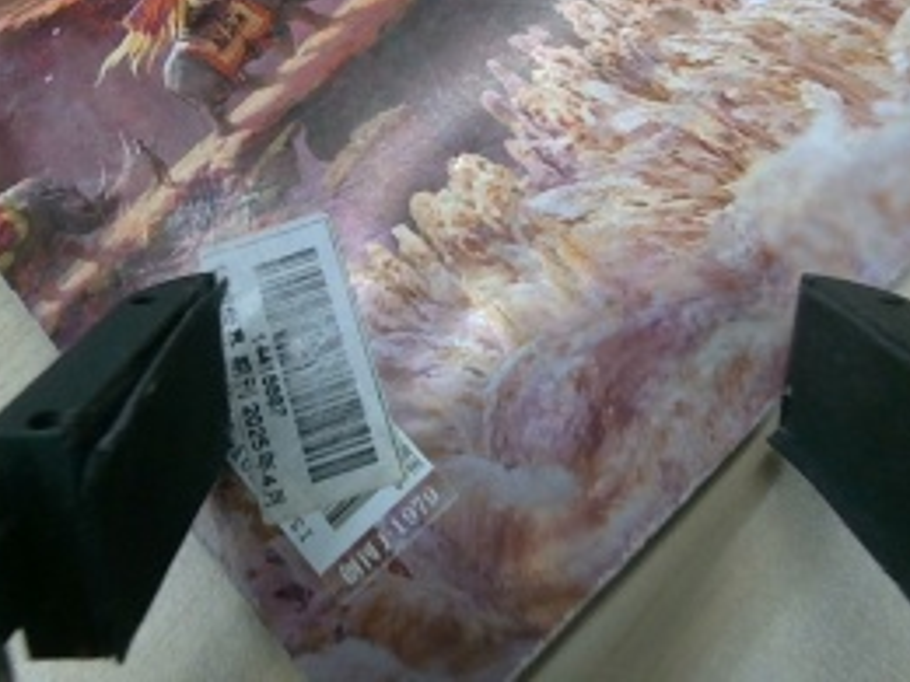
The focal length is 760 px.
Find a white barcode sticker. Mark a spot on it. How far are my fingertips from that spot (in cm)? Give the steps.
Where the fingertips would meet: at (509, 312), depth ~ 11.4 cm
White barcode sticker: at (316, 375), depth ~ 11.0 cm
Forward = object depth - fingertip depth = 11.0 - 11.4 = -0.4 cm
Right of the fingertips ~ -2.8 cm
Down from the fingertips ~ 0.9 cm
Distance = sqrt(forward**2 + right**2 + down**2) = sqrt((-0.4)**2 + (-2.8)**2 + 0.9**2) = 3.0 cm
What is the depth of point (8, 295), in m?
0.12
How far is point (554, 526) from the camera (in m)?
0.10
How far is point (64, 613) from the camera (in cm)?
6.4
